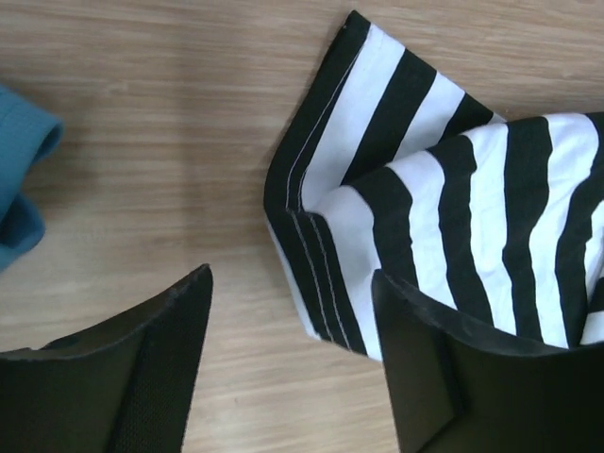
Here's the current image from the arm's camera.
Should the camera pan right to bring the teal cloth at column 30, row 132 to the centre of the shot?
no

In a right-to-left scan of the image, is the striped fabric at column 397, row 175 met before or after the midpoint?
before

